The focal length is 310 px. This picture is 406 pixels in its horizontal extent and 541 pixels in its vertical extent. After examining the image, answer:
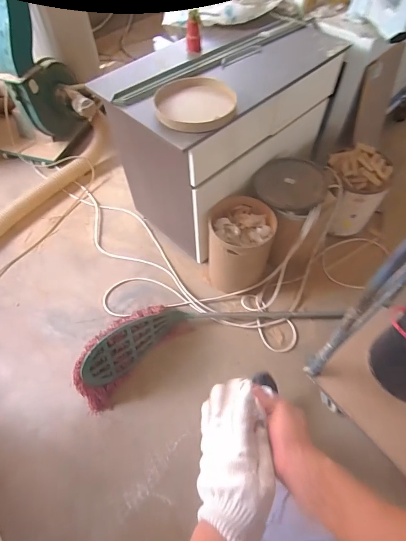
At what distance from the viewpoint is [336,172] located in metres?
1.45

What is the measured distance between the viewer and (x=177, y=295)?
63.40 inches

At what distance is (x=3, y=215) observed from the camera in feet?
5.92

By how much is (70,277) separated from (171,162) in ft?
2.70

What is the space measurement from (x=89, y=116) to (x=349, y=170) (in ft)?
5.11

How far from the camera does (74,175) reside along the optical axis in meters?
2.08

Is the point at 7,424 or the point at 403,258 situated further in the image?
the point at 7,424

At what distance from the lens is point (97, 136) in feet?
6.72

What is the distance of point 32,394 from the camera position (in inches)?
55.79

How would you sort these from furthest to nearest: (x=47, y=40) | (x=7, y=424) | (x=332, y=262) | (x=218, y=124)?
(x=47, y=40), (x=332, y=262), (x=7, y=424), (x=218, y=124)

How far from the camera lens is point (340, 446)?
1241mm

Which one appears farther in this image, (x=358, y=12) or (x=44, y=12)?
(x=44, y=12)

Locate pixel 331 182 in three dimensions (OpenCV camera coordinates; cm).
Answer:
(57.1, -39.2, 138.9)

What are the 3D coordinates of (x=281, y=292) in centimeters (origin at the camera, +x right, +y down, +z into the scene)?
(39.9, 11.1, 159.5)

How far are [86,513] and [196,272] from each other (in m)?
1.09

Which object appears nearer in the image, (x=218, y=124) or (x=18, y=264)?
(x=218, y=124)

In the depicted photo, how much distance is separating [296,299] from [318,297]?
10.6 cm

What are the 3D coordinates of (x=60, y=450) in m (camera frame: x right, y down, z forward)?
(-0.571, 0.721, 1.253)

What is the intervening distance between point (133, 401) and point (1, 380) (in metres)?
0.65

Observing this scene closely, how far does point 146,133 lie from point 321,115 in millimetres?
843

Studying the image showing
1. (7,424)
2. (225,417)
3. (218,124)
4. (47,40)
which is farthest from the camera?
(47,40)

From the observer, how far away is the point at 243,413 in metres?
0.40

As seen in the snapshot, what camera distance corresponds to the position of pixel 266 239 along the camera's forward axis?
136.8 centimetres
